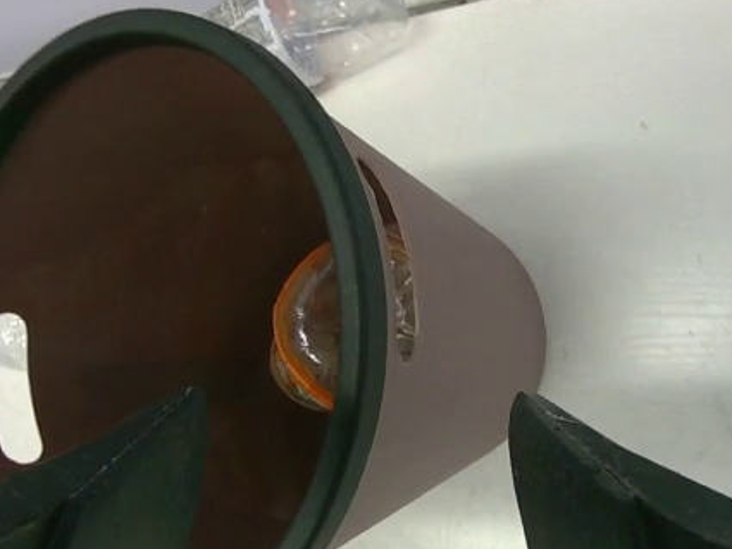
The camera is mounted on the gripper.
- Is the distance from the camera to the point at <445, 305> smaller than the distance from the camera to the point at <491, 78>? Reply YES or NO.
- YES
- How far away from the viewer does the orange bottle at <309, 329> sit in mm?
- 226 mm
- Between the point at <658, 95> and the point at <376, 288>, which is further from where the shot was taken?
- The point at <658, 95>
- From where this photo was taken, how far away is the point at <391, 126> in mm?
- 445 mm
- How far does the orange bottle at <309, 329> sit from the point at <658, 95> in mm?
- 253 mm
- depth from camera for the point at <717, 243>
I need it in mm.
- 346 mm
